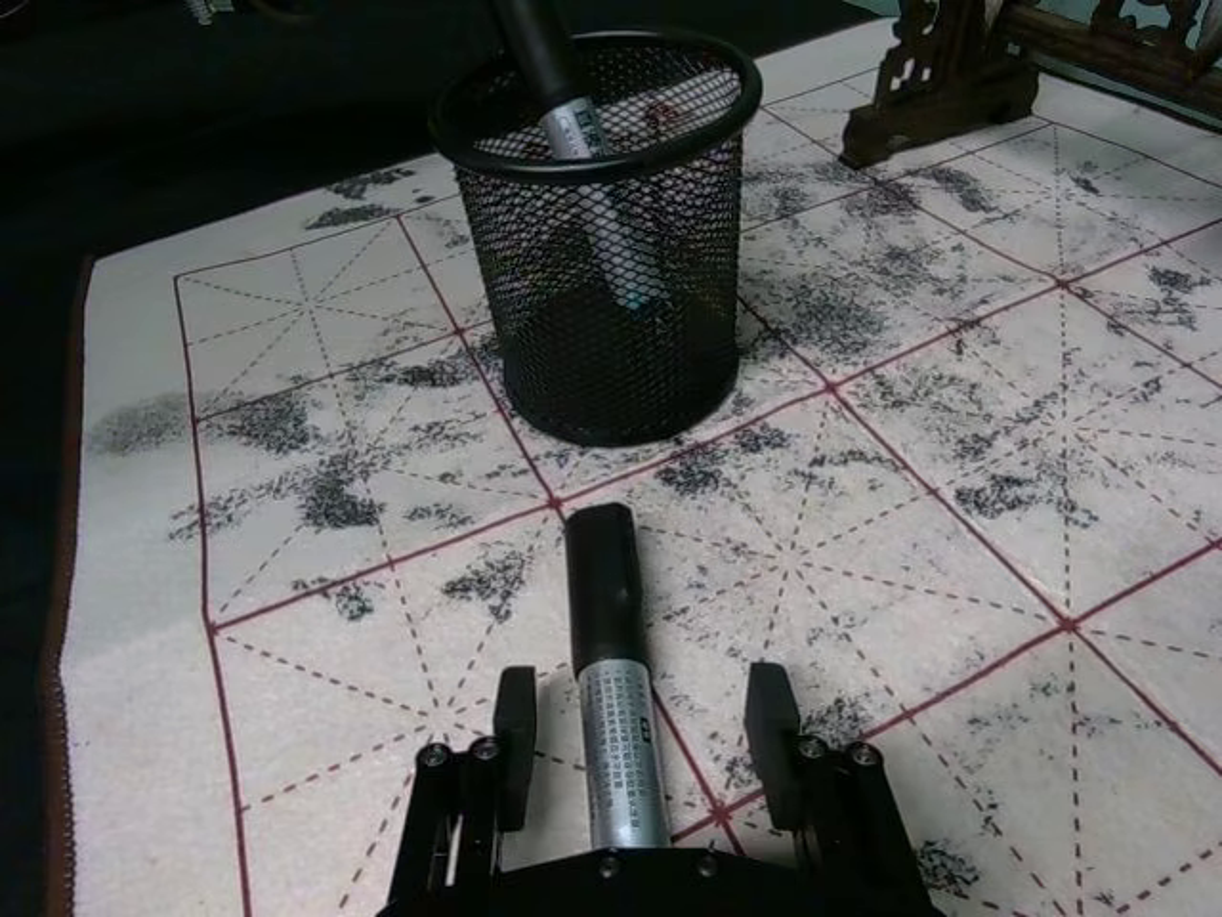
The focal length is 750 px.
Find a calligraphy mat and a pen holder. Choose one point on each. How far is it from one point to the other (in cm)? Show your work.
Calligraphy mat: at (993, 421), depth: about 23.4 cm
Pen holder: at (632, 325), depth: about 21.2 cm
Offset in the image plane: about 11.7 cm
Depth offset = 23.4 - 21.2 = 2.2 cm
Straight-line distance = sqrt(offset in the image plane^2 + depth offset^2) = sqrt(11.7^2 + 2.2^2) = 11.9 cm
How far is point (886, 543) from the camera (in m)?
0.209
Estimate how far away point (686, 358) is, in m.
0.227
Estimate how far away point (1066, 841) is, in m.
0.156
